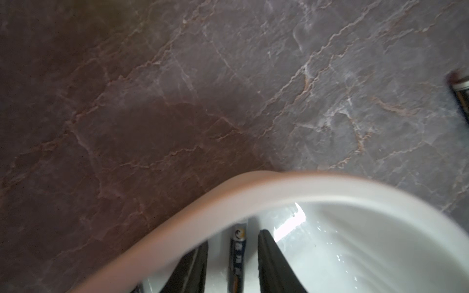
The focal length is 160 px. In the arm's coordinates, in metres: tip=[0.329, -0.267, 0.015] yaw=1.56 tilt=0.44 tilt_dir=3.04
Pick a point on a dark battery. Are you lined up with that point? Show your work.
Dark battery: at (237, 253)
Going straight down, the gripper lands at: (232, 237)
Gap right in the image ≈ 0.002 m
Gap up in the image ≈ -0.008 m
Image right, in the arm's axes = (cos(yaw), sin(yaw)) = (cos(1.56), sin(1.56)) = (0.011, 1.000)
Image up, in the arm's axes = (-sin(yaw), cos(yaw)) = (-1.000, 0.011)
Move = gap right * image right + gap up * image up = 0.002 * (0.011, 1.000) + (-0.008) * (-1.000, 0.011) = (0.008, 0.002) m
Target = tip + move = (0.329, -0.267) + (0.008, 0.002) = (0.337, -0.265) m
Length of the move = sqrt(0.008^2 + 0.002^2) = 0.008 m
Lined up (within 0.02 m)? 0.008 < 0.02, so yes
